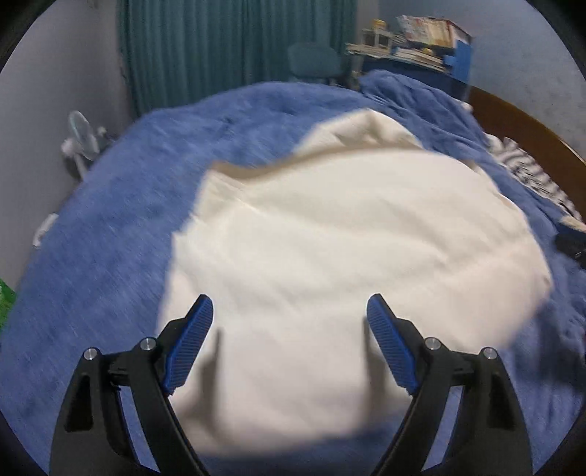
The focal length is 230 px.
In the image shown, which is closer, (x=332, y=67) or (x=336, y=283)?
(x=336, y=283)

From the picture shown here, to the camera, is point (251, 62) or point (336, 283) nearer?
point (336, 283)

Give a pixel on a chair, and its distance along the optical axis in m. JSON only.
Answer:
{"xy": [314, 62], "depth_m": 1.038}

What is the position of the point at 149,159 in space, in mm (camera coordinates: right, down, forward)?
(-371, -213, 481)

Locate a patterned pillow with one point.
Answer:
(531, 172)

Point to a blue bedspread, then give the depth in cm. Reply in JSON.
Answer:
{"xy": [110, 219], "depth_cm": 29.7}

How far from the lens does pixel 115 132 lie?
5.232ft

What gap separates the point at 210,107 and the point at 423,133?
75.4 centimetres

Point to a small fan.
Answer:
(81, 139)

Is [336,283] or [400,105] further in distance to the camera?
[400,105]

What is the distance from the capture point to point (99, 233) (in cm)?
27.8

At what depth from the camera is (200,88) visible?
1657 mm

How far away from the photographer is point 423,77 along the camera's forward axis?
0.938 meters

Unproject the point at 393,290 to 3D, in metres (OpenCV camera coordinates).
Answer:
(0.066, 0.032, 0.134)

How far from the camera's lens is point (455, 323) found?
112 millimetres

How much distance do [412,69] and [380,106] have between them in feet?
2.255

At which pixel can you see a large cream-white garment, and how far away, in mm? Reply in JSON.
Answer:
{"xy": [329, 256], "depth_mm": 159}

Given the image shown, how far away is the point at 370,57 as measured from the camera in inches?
45.09

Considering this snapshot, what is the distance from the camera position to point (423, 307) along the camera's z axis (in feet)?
0.401

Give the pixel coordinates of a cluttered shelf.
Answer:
[421,40]

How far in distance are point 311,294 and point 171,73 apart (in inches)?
92.38

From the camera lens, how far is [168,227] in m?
0.305

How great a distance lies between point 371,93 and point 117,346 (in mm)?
1060
